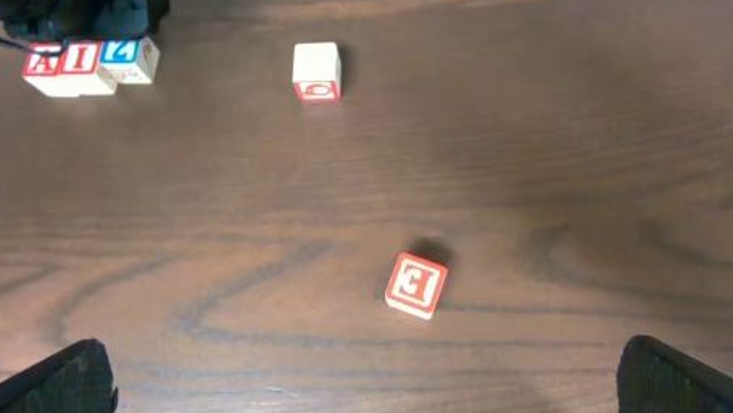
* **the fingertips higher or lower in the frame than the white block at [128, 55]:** lower
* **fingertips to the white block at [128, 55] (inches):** 14
